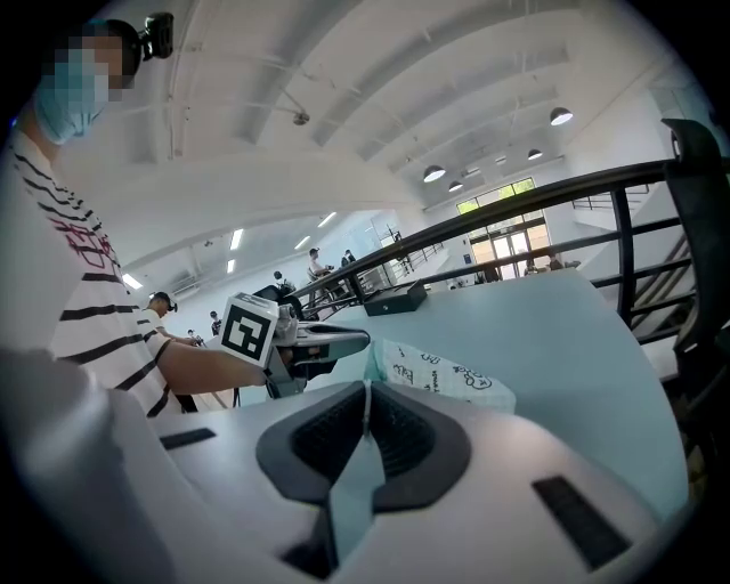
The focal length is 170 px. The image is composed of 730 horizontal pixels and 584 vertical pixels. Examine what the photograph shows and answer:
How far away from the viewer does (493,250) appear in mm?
5295

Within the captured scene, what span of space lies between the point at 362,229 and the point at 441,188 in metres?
3.521

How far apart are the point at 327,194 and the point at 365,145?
175.9 cm

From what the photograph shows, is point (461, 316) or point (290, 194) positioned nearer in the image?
point (461, 316)

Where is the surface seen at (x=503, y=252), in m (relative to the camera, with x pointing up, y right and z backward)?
(1.557, 4.896, -5.159)

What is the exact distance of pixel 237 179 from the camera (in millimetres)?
2241

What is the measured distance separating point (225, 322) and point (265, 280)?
19.563ft

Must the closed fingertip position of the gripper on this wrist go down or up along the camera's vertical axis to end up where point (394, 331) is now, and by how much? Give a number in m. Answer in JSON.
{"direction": "down", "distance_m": 0.064}

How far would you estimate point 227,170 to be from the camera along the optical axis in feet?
6.870

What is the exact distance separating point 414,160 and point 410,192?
1.249 m

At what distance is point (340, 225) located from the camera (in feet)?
19.117

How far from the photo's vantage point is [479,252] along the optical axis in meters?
5.553

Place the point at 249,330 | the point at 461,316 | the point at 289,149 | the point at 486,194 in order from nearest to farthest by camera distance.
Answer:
the point at 249,330 < the point at 461,316 < the point at 289,149 < the point at 486,194

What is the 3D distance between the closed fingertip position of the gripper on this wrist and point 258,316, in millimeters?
138

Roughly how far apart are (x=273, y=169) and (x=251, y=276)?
11.401 ft

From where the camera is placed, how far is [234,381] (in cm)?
18.3

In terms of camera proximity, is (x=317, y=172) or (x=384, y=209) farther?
(x=384, y=209)

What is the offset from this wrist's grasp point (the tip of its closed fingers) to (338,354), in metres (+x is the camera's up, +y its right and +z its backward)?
(-0.026, -0.032, -0.119)

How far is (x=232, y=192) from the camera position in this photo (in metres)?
2.210

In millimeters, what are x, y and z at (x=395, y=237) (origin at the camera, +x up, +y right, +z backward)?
(1879, 903, -5372)

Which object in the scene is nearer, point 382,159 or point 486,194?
point 382,159

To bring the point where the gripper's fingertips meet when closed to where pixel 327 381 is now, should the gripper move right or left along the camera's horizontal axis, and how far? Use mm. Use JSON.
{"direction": "left", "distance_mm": 100}

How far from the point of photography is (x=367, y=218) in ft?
18.043

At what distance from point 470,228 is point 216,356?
32.49 inches

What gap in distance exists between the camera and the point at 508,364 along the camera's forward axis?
0.777ft

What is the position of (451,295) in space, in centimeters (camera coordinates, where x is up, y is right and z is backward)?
(0.0, 31.5, -61.1)

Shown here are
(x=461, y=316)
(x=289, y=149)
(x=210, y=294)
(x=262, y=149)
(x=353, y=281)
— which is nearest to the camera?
(x=461, y=316)
